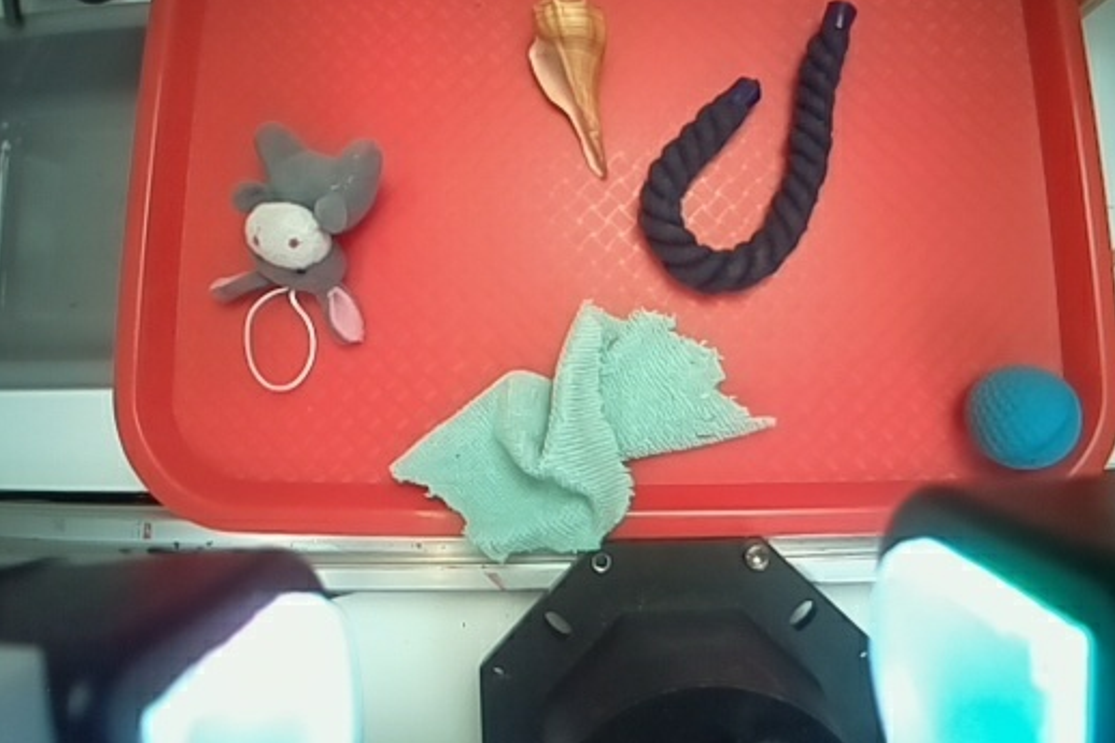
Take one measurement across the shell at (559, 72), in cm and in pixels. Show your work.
Actual span ≈ 2.8 cm
Endpoints: (534, 72), (599, 72)
Span in the image = 599 − 534 = 65 px
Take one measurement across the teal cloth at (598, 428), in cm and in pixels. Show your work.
Actual span ≈ 11.7 cm
Endpoints: (468, 535), (701, 345)
Span in the image = √((701 − 468)² + (535 − 345)²) = 301 px
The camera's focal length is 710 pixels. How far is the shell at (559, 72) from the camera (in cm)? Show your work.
Distance = focal length × actual span ÷ span in the image = 710 × 2.8 ÷ 65 = 30.6 cm
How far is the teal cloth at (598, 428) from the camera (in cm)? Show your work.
Distance = focal length × actual span ÷ span in the image = 710 × 11.7 ÷ 301 = 27.6 cm
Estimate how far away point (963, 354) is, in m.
0.295
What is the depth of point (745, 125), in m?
0.302
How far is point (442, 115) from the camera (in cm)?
30.0
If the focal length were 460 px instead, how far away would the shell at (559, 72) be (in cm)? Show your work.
Distance = focal length × actual span ÷ span in the image = 460 × 2.8 ÷ 65 = 19.8 cm
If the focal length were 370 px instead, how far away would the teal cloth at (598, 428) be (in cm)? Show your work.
Distance = focal length × actual span ÷ span in the image = 370 × 11.7 ÷ 301 = 14.4 cm
